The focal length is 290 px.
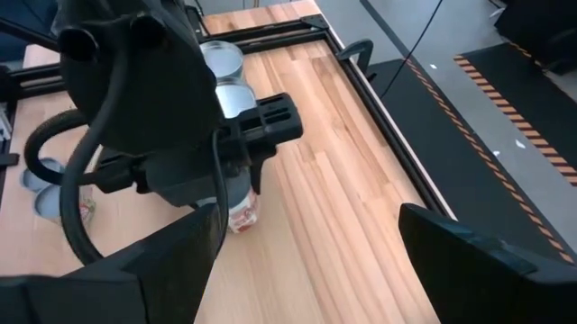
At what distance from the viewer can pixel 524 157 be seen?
1630mm

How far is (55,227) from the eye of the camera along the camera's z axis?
49.1cm

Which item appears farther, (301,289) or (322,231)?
(322,231)

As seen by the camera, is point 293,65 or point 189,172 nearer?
point 189,172

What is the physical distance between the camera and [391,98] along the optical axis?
181.5cm

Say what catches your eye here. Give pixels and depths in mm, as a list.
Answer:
- shelf board (270, 224): 354 mm
- red-and-white label (241, 214): 315 mm

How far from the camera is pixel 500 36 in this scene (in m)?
2.19

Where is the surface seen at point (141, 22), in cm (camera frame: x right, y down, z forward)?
(-5.7, -5.6, 11.4)

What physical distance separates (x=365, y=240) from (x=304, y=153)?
201mm

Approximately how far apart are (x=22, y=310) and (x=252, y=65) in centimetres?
72.4

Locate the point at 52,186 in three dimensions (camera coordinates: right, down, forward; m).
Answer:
(-0.380, 0.036, 0.471)

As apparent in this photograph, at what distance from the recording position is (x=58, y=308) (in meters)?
0.04

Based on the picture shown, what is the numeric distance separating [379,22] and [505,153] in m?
1.30

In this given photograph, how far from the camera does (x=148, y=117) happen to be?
139mm

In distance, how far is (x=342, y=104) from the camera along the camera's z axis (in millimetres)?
654

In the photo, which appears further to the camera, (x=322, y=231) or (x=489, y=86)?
(x=489, y=86)

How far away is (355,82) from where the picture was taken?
67.6 cm

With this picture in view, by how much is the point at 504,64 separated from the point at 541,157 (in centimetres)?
77.2
